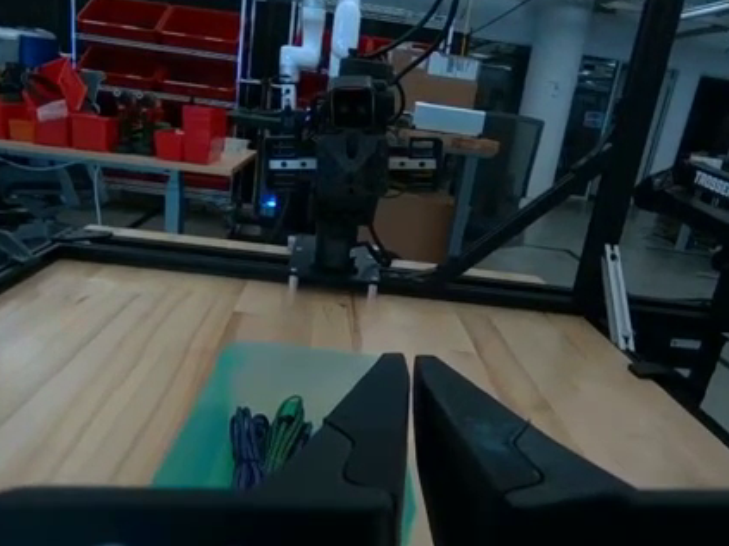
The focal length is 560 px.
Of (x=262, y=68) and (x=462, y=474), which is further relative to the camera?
(x=262, y=68)

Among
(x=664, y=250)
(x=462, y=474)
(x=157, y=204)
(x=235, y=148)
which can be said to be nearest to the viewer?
(x=462, y=474)

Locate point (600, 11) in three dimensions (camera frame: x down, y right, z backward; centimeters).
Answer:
(-237.7, 214.1, -508.4)

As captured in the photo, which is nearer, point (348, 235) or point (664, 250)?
point (348, 235)

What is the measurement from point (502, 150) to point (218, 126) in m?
1.48

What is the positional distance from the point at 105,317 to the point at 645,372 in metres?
0.59

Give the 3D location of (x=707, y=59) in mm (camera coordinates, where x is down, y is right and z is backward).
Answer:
(-1907, 3060, -4973)

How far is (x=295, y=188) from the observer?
0.60 m

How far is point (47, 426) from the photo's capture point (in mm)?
394

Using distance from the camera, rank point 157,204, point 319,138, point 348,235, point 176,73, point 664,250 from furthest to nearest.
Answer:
1. point 664,250
2. point 157,204
3. point 176,73
4. point 348,235
5. point 319,138

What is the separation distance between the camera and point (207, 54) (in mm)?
4076

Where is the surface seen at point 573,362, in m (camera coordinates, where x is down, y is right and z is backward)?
(0.104, 0.240, -0.639)

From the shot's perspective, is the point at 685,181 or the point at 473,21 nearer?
the point at 685,181

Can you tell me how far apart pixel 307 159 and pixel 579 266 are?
1.429 feet

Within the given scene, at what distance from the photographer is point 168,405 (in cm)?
44.2

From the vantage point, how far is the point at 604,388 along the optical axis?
1.917 ft

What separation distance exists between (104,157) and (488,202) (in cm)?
183.0

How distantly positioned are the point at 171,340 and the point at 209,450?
0.619ft

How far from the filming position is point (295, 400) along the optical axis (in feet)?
1.40

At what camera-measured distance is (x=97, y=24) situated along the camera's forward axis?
4.00 m

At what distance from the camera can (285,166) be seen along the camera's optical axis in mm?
587

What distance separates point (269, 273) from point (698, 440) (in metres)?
0.54

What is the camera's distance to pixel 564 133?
5.17 m
